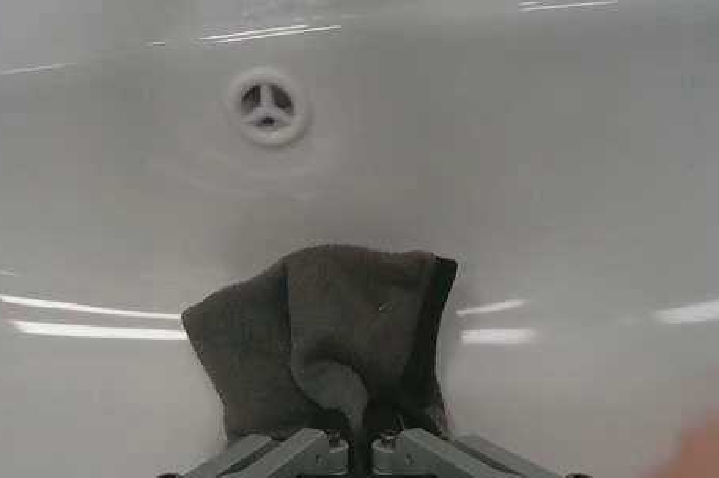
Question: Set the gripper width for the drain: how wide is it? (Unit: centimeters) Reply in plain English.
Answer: About 2.8 centimeters, judging by the image.

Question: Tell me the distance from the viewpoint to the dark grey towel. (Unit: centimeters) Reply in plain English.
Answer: 20.6 centimeters or so.

